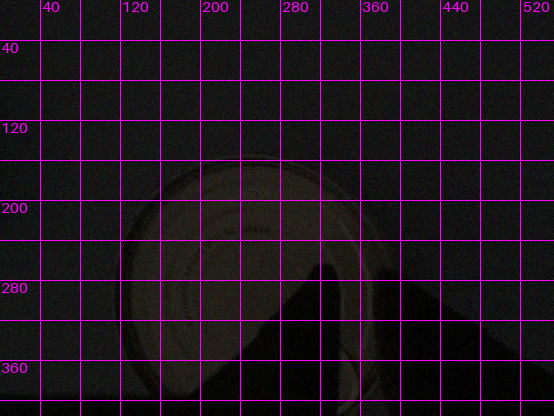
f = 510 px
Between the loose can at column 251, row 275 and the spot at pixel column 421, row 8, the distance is 10.3 centimetres.
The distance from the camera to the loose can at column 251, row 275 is 14.9 centimetres.
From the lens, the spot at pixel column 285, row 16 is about 17.8 centimetres away.
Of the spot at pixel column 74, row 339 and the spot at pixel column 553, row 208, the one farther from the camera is the spot at pixel column 74, row 339.
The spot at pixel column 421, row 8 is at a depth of 16.6 centimetres.
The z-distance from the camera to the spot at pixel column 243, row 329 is 15.0 centimetres.
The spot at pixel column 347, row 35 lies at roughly 17.2 centimetres from the camera.
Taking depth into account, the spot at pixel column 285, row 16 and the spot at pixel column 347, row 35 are 2.3 centimetres apart.
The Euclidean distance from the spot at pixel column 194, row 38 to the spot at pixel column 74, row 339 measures 12.3 centimetres.
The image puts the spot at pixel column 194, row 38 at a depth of 18.7 centimetres.
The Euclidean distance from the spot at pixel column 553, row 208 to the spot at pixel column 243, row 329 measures 10.4 centimetres.
